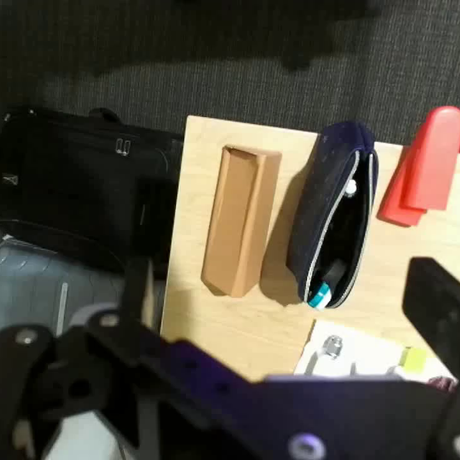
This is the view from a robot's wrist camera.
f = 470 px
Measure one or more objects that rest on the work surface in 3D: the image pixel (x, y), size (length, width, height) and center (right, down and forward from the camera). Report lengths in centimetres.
- dark blue pencil case: [326, 242], [18.0, 6.1, 13.5], [9.9, -1.9, 49.1] cm
- brown cardboard box: [244, 197], [16.7, 6.7, 7.0], [1.0, -1.0, 53.4] cm

